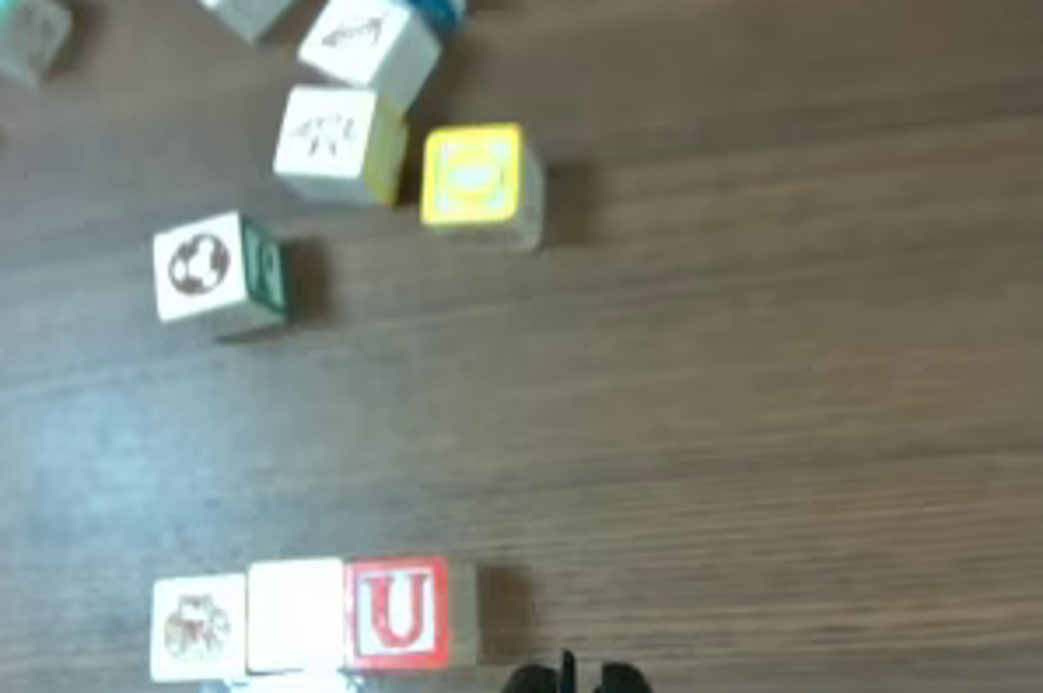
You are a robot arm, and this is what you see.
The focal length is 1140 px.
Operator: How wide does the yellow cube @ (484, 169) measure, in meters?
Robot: It measures about 0.035 m.
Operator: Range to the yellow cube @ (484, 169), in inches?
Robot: It's about 13.5 in away.
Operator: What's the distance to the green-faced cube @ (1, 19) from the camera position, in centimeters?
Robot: I'd say 40.4 cm.
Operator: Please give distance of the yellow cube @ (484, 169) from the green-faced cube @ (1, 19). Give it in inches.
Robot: The distance is about 7.8 in.
